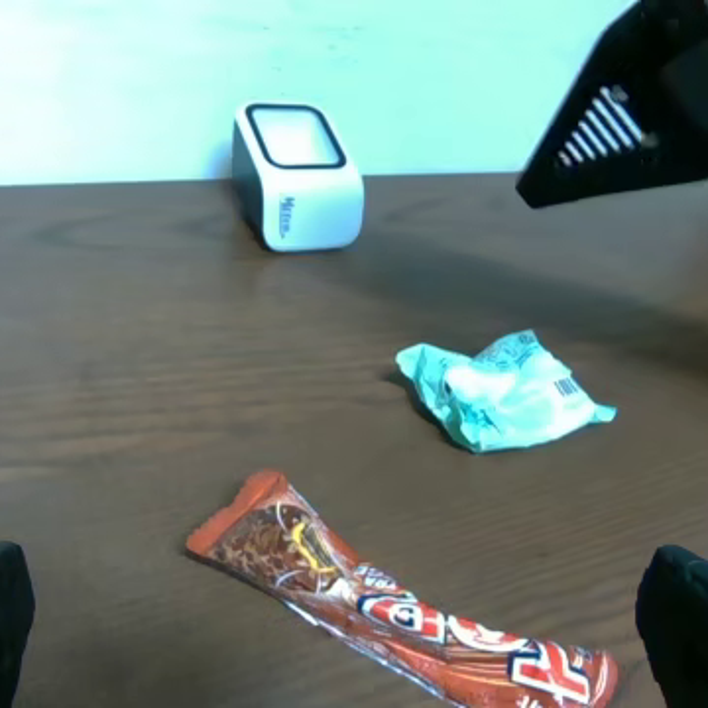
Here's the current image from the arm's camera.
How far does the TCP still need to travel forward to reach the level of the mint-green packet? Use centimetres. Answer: Around 25.9 centimeters.
